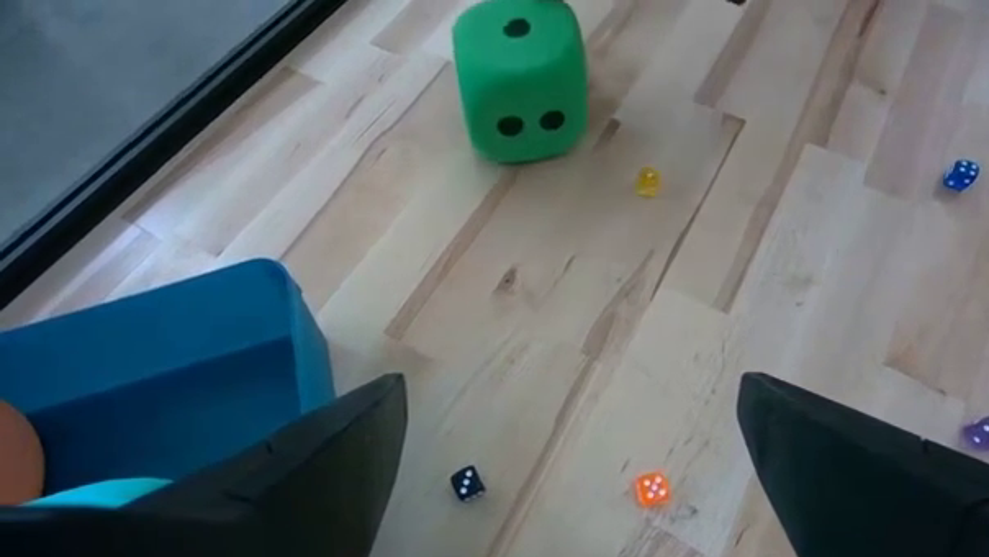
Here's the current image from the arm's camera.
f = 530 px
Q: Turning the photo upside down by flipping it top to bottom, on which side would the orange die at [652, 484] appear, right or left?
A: Right.
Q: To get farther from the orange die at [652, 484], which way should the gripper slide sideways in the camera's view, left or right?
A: Left.
